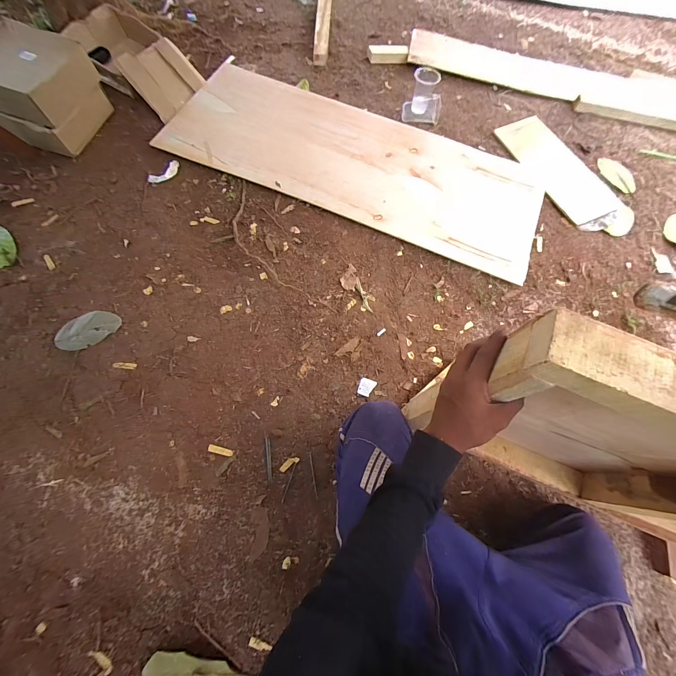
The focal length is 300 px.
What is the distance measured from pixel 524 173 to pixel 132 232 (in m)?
1.303

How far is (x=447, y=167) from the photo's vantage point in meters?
1.037

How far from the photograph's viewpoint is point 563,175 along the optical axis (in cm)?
105.3

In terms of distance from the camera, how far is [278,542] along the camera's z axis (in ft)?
2.179

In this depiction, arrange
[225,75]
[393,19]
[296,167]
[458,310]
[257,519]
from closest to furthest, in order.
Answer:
[257,519]
[458,310]
[296,167]
[225,75]
[393,19]

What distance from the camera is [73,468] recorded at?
687 mm

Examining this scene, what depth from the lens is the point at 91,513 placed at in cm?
67.4

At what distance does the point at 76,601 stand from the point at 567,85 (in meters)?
2.306

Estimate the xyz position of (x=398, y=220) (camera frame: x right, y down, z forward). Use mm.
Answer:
(193, -372, 952)

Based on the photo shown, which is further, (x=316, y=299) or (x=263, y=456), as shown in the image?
(x=316, y=299)

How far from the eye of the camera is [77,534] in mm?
665

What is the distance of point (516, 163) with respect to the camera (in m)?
1.065

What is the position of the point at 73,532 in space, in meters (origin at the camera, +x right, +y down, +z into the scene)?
(-0.586, 0.432, 0.666)

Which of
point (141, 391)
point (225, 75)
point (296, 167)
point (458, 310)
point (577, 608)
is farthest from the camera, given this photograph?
point (225, 75)

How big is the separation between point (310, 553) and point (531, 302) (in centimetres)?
89.6

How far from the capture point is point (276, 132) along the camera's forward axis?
107.1 cm

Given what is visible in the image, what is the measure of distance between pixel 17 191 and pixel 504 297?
5.100 ft

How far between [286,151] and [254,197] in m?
0.222

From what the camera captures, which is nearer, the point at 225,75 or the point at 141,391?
the point at 141,391

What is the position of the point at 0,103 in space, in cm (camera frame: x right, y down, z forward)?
(-102.1, -70.9, 90.8)

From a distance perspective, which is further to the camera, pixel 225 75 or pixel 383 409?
pixel 225 75

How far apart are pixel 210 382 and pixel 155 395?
5.36 inches

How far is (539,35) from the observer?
1412 millimetres
